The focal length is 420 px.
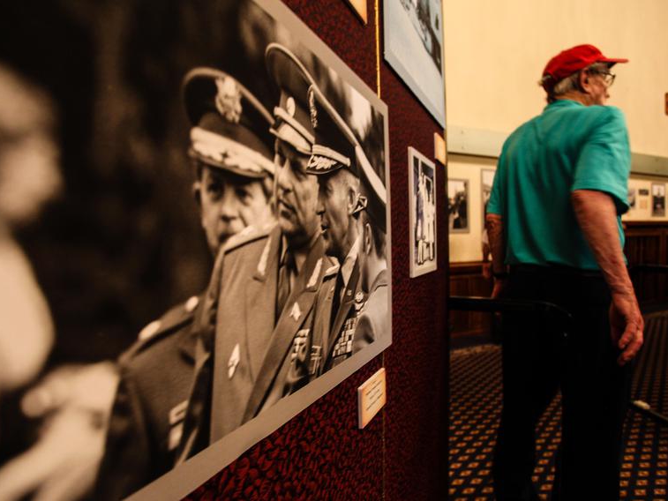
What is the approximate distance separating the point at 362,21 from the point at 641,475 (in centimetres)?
248

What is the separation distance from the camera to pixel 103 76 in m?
0.28

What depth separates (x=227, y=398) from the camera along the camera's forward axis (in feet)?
1.33

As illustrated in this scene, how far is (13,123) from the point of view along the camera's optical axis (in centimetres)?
23

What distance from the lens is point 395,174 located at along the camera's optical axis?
965 mm

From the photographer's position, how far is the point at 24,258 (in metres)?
0.24

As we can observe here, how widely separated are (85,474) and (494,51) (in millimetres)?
5455

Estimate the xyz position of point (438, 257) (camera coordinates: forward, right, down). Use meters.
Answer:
(1.39, 0.34, 0.02)

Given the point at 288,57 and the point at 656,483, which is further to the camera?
the point at 656,483

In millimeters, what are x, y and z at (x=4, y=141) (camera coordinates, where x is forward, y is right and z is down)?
(232, -185, -61)

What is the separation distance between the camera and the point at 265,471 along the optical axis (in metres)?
0.48

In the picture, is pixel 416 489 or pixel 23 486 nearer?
pixel 23 486

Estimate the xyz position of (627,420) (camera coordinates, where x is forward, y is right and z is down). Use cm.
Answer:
(274, 190, 110)

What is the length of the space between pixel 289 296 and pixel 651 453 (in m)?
2.72

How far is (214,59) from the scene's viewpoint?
0.38 meters

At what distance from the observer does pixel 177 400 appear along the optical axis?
1.13ft

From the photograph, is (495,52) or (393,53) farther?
(495,52)

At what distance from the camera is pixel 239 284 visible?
0.42m

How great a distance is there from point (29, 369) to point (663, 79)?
867cm

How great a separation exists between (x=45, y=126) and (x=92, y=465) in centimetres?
22

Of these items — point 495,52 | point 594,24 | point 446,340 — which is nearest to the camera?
point 446,340

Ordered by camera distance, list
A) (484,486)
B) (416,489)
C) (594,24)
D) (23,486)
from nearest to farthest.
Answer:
1. (23,486)
2. (416,489)
3. (484,486)
4. (594,24)

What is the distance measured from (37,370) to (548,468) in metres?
2.51
